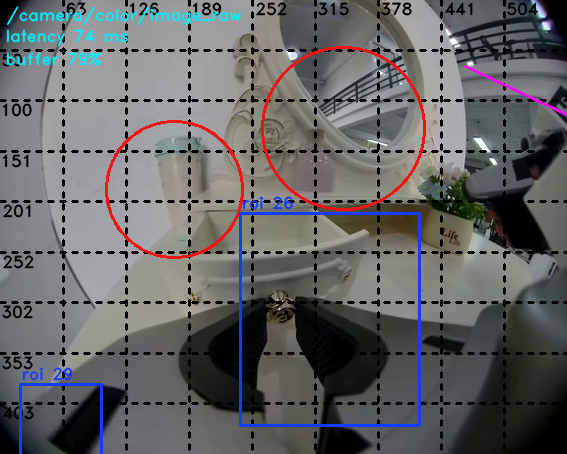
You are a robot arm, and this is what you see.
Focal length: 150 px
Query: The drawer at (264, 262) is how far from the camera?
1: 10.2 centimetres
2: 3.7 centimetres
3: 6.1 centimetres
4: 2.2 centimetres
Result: 1
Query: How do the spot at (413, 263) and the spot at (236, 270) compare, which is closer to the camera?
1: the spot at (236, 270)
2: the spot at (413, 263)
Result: 1
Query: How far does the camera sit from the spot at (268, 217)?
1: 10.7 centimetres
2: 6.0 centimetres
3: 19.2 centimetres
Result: 3
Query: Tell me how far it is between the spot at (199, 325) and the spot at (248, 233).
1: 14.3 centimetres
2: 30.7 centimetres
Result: 1
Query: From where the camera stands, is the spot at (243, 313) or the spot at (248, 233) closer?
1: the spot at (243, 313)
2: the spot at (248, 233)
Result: 1
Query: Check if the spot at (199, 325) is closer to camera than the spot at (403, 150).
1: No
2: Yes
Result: 2
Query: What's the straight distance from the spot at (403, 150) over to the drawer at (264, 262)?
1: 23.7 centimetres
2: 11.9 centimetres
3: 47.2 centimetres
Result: 3
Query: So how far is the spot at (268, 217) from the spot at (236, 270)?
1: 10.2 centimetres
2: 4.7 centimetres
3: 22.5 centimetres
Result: 1
